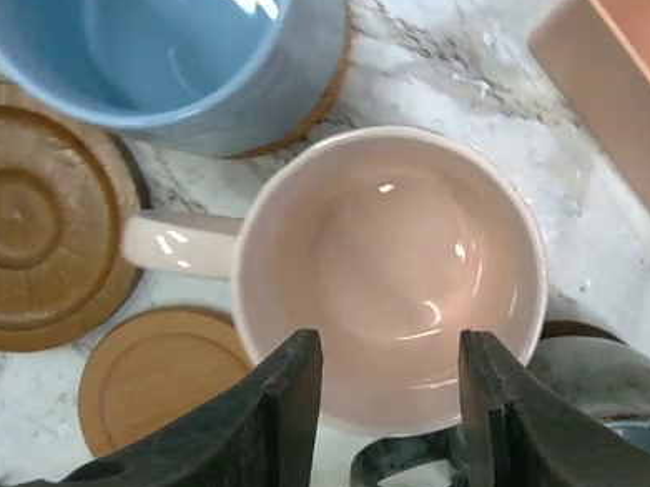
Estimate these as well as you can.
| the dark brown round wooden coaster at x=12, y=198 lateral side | Left. |
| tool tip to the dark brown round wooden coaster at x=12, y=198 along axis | 10.9 centimeters. |
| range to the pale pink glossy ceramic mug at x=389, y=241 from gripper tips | 12.4 centimeters. |
